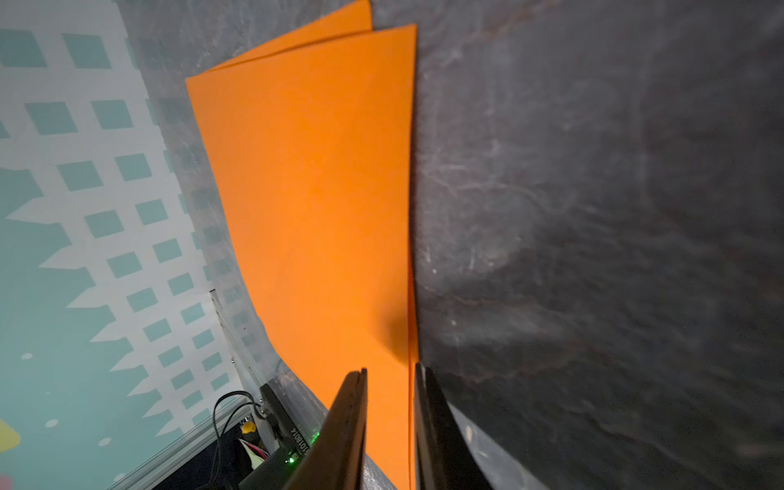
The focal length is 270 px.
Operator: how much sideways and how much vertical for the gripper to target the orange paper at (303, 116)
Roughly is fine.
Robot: 3 centimetres left and 8 centimetres up
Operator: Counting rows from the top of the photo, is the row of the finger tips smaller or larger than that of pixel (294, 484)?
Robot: smaller
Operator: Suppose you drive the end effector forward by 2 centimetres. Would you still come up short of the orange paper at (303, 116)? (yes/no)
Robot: yes
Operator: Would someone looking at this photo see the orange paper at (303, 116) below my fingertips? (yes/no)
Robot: no
